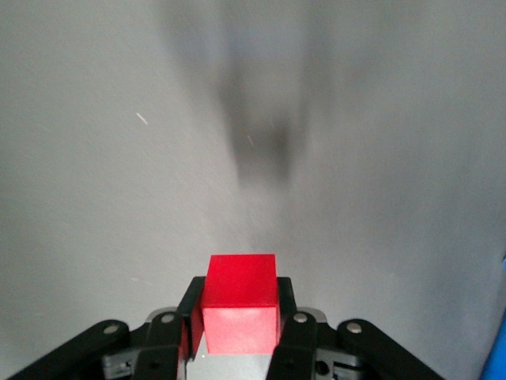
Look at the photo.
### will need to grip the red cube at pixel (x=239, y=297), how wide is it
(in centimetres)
3.3

